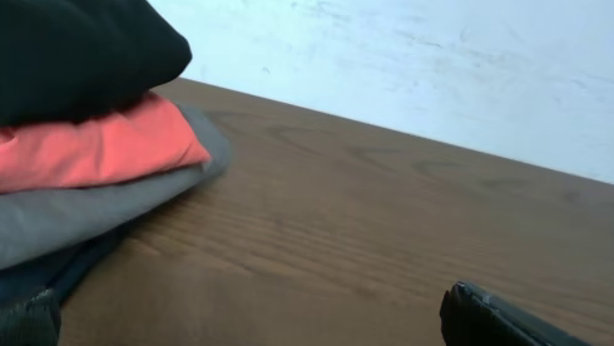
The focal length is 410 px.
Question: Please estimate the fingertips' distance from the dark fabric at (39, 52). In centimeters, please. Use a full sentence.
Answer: From the fingertips, the distance to the dark fabric at (39, 52) comes to 16.9 cm.

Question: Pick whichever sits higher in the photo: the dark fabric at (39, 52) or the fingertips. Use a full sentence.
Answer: The dark fabric at (39, 52) is higher in the photo.

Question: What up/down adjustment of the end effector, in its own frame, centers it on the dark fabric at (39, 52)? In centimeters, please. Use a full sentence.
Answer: In gripper coordinates, the vertical correction needed to align with the dark fabric at (39, 52) is 3.3 cm up.

